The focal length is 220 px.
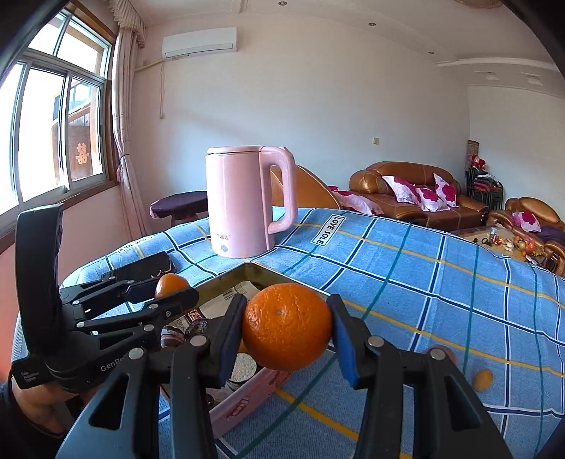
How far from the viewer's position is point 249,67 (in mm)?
1748

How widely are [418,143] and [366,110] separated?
104.5cm

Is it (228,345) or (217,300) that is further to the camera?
(217,300)

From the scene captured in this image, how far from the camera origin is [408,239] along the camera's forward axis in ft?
1.214

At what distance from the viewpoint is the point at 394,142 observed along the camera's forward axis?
8.049 ft

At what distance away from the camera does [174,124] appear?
1.813 metres

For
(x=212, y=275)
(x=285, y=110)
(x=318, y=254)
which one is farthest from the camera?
(x=285, y=110)

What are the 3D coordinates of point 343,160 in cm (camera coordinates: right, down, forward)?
(70.8, -100.1, 241.4)

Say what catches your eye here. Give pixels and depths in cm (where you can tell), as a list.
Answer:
- dimpled orange (286, 330): 9.1 cm
- small yellowish fruit (483, 380)

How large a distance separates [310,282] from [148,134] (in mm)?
2397

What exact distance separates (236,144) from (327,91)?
1238 mm

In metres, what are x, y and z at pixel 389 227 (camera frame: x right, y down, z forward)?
(0.213, -0.031, 0.407)

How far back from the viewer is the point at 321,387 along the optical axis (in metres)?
0.175

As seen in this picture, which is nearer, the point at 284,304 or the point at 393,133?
the point at 284,304

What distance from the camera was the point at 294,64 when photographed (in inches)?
71.78

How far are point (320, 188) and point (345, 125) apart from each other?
5.262 feet

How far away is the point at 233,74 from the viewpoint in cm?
174.3

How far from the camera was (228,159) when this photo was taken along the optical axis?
1.169 ft
